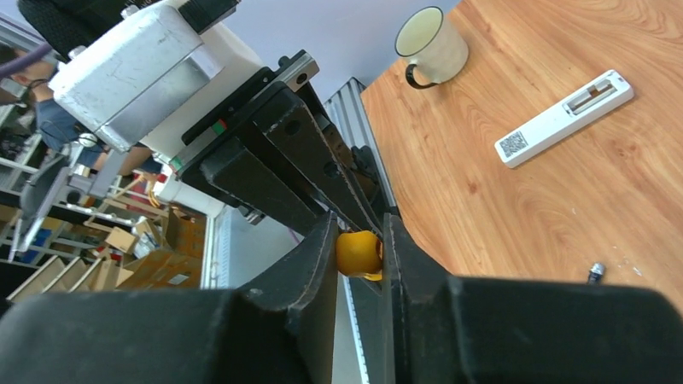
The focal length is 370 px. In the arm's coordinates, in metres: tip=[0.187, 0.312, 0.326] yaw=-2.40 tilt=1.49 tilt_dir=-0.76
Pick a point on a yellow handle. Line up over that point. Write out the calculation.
Yellow handle: pixel (358, 253)
Where the gripper would land: (573, 334)
Gap right in the image: about 0.016 m, after correcting for the viewing angle (in raw pixels, the point is left of the landing spot)
Gap up in the image: about -0.021 m, after correcting for the viewing angle (in raw pixels, the point is above the landing spot)
Image right, in the arm's axes = (cos(yaw), sin(yaw)) = (cos(-2.40), sin(-2.40)) = (-0.737, -0.675)
Image up, in the arm's axes = (-sin(yaw), cos(yaw)) = (0.675, -0.737)
Move = gap right * image right + gap up * image up = 0.016 * (-0.737, -0.675) + (-0.021) * (0.675, -0.737) = (-0.026, 0.005) m
Target = tip + move = (0.187, 0.312) + (-0.026, 0.005) = (0.161, 0.317) m
Length of the move = sqrt((-0.026)^2 + 0.005^2) = 0.026 m
Lined up already (within 0.02 m)? 0.026 >= 0.02, so no
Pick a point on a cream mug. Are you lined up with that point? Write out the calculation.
Cream mug: pixel (434, 41)
Where the gripper would land: (573, 334)
Gap right in the image: about -0.045 m
Gap up in the image: about 0.389 m
Image right, in the arm's axes = (cos(yaw), sin(yaw)) = (cos(-2.40), sin(-2.40)) = (-0.737, -0.675)
Image up, in the arm's axes = (-sin(yaw), cos(yaw)) = (0.675, -0.737)
Move = gap right * image right + gap up * image up = -0.045 * (-0.737, -0.675) + 0.389 * (0.675, -0.737) = (0.296, -0.256) m
Target = tip + move = (0.187, 0.312) + (0.296, -0.256) = (0.483, 0.056) m
Length of the move = sqrt(0.296^2 + (-0.256)^2) = 0.391 m
Lined up (within 0.02 m)? 0.391 >= 0.02, so no
